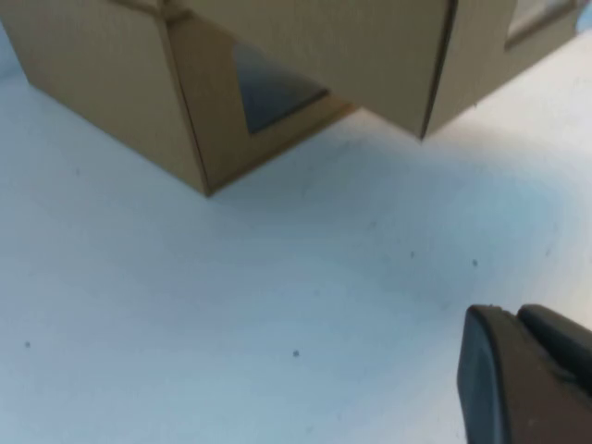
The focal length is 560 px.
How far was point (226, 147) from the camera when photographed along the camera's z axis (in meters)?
0.361

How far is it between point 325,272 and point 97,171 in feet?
0.647

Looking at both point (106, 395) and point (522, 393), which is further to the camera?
point (106, 395)

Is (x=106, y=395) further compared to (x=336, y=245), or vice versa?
(x=336, y=245)

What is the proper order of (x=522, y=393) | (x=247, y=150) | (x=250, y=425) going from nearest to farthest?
(x=522, y=393), (x=250, y=425), (x=247, y=150)

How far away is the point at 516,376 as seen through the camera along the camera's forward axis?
0.276 feet

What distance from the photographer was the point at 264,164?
39.5 cm

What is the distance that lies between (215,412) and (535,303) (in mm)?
165

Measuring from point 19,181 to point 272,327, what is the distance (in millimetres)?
235

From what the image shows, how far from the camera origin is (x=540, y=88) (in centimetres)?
43.9

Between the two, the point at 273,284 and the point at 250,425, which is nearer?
the point at 250,425

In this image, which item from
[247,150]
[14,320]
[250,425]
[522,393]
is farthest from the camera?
[247,150]

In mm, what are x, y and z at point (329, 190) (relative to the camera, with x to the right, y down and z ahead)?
(26, -26, 369)

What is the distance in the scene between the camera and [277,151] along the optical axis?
0.397m

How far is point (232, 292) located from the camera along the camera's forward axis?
1.010ft

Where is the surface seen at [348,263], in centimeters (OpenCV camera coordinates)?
(3.3, 1.9, 31.7)

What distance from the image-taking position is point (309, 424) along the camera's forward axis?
245 mm

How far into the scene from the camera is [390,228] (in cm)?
33.5

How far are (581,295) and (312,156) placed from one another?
0.635 ft

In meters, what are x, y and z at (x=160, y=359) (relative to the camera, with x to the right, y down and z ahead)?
(-0.064, 0.064, 0.279)

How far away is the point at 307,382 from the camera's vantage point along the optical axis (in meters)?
0.261

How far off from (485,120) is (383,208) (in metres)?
0.125
